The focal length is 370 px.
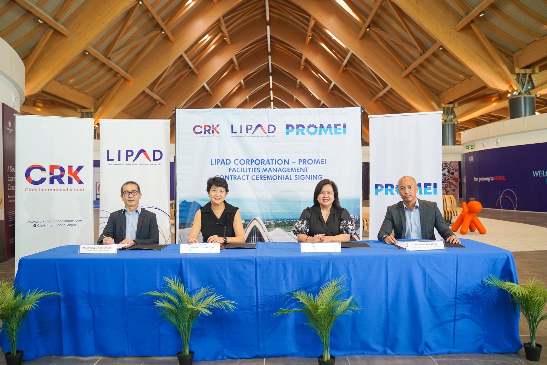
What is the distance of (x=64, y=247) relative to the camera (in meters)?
2.61

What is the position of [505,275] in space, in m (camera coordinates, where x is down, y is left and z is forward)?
(0.54, -1.36, 2.20)

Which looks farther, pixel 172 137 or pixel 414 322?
pixel 172 137

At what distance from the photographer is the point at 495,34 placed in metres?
9.61

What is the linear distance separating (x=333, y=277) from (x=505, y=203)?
12863 mm

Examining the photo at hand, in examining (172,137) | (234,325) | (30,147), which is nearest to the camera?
(234,325)

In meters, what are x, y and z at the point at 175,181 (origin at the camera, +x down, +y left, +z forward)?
(-0.01, 1.07, 4.09)

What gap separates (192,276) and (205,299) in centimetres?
16

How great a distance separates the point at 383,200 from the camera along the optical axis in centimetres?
410

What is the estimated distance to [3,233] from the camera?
17.9 ft

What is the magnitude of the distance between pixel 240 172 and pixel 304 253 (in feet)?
6.49

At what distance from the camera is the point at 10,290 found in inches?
82.7

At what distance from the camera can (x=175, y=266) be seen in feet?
7.18

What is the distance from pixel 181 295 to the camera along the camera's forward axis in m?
2.03

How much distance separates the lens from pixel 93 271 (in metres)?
2.19

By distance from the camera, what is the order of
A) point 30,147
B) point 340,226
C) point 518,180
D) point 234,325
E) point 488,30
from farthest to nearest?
point 518,180, point 488,30, point 30,147, point 340,226, point 234,325

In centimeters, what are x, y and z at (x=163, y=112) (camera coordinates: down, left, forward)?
(-295, 462, 1566)

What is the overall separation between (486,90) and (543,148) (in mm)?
3089

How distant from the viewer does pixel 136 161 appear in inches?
161

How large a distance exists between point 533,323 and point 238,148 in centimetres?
294

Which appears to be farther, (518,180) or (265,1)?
(265,1)

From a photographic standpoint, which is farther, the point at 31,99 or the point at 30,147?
the point at 31,99

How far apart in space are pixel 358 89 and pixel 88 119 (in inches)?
527
